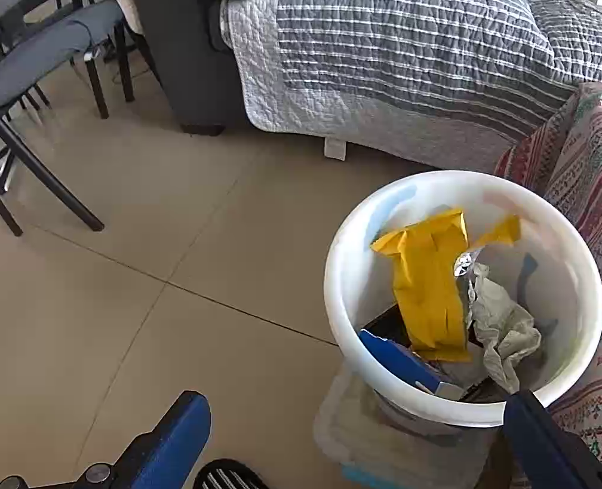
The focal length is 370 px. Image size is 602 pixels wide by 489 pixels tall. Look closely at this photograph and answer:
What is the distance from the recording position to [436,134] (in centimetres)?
55.6

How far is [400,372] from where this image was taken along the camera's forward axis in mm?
218

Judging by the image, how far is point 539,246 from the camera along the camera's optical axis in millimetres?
240

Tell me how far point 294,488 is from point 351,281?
0.325 m

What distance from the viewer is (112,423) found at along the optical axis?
1.586 feet

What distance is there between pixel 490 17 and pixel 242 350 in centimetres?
60.4

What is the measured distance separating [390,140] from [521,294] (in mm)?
405

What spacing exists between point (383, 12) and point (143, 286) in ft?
1.969

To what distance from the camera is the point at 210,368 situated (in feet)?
1.705

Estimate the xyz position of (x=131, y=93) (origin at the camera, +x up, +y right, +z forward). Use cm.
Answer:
(53.0, -59.8, 109.9)

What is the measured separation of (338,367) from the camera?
0.492 m

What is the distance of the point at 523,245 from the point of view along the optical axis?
0.835 ft

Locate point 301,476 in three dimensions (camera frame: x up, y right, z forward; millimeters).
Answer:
(-297, -9, 406)

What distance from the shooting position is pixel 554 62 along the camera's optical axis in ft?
1.196

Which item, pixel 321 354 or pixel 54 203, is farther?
pixel 54 203

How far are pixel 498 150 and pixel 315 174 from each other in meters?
0.355

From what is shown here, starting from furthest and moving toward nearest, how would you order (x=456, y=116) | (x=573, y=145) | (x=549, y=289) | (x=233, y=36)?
1. (x=233, y=36)
2. (x=456, y=116)
3. (x=573, y=145)
4. (x=549, y=289)

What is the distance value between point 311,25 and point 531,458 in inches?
23.69

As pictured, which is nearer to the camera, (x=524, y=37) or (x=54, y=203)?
(x=524, y=37)

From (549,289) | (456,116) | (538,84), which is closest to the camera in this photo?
(549,289)

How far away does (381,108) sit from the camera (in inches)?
22.65

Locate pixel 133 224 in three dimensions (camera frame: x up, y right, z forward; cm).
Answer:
(5.2, -36.2, 73.3)

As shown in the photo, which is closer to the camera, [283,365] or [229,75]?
[283,365]
